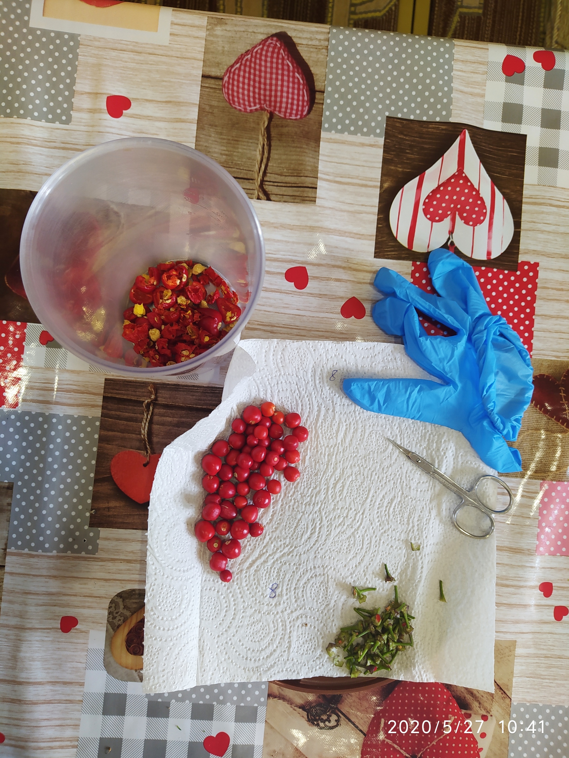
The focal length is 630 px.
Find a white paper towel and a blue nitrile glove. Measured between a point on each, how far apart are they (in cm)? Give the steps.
White paper towel: pixel (319, 537), depth ≈ 42.0 cm
Blue nitrile glove: pixel (454, 361), depth ≈ 40.9 cm
Gap in the image plane ≈ 14.5 cm
Depth gap = 42.0 − 40.9 = 1.1 cm
Distance = √(gap in the image plane² + depth gap²) = √(14.5² + 1.1²) = 14.5 cm
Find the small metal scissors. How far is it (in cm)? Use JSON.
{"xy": [462, 492], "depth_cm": 41.6}
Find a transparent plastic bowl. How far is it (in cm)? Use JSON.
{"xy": [133, 237], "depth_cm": 40.1}
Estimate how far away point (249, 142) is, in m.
0.41
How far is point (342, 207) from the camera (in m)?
0.42
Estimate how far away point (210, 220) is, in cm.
39.2
